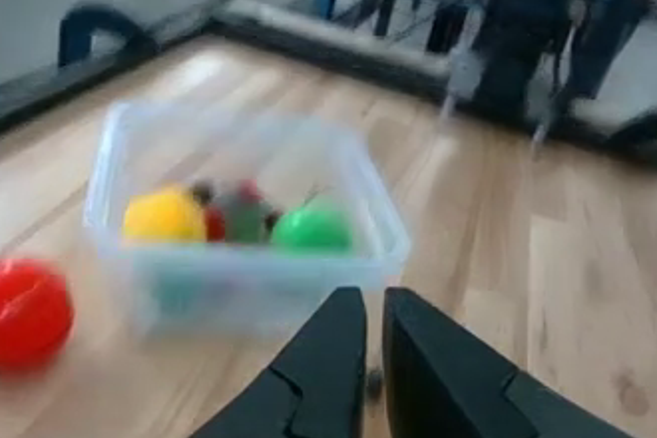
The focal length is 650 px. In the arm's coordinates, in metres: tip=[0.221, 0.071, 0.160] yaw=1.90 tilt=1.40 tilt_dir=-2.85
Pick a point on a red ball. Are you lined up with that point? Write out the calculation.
Red ball: at (10, 309)
Where the gripper would land, going straight down: below the picture
Gap right in the picture ≈ -0.124 m
Gap up in the picture ≈ 0.135 m
Picture right, in the arm's axes = (cos(yaw), sin(yaw)) = (cos(1.90), sin(1.90)) = (-0.323, 0.946)
Picture up, in the arm's axes = (-sin(yaw), cos(yaw)) = (-0.946, -0.323)
Move = gap right × picture right + gap up × picture up = -0.124 × (-0.323, 0.946) + 0.135 × (-0.946, -0.323) = (-0.088, -0.161) m
Goal = tip + move = (0.221, 0.071) + (-0.088, -0.161) = (0.133, -0.090) m
Length of the move = √((-0.088)² + (-0.161)²) = 0.183 m
Lined up (within 0.02 m)? 0.183 ≥ 0.02, so no
